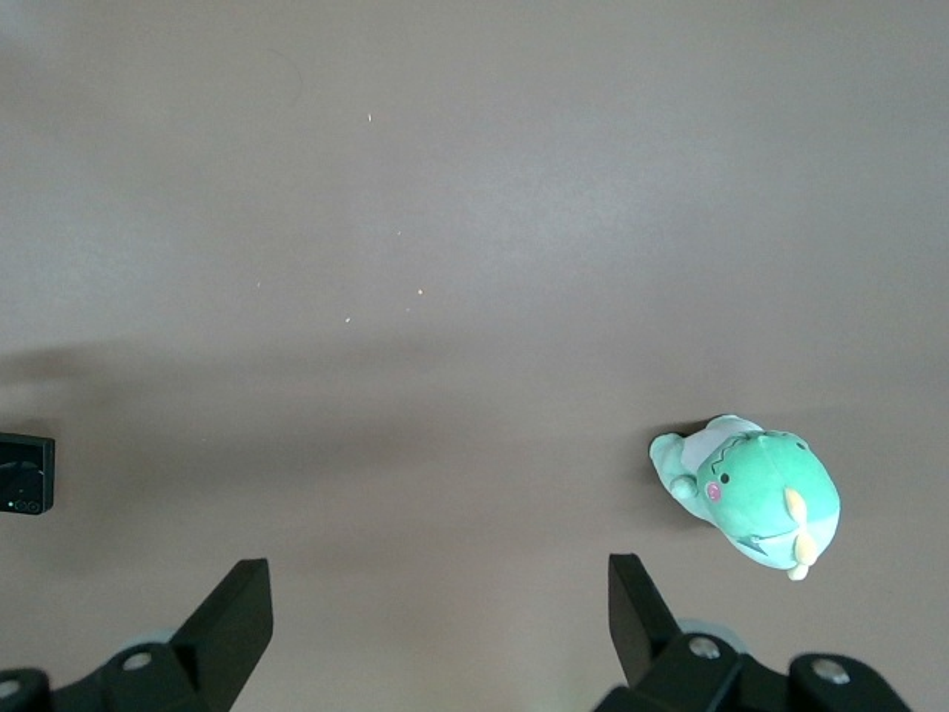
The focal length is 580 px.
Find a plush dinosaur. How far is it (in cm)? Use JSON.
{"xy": [746, 478], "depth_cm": 44.8}
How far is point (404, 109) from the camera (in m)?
0.56
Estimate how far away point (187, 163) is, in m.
0.57
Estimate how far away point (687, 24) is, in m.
0.55
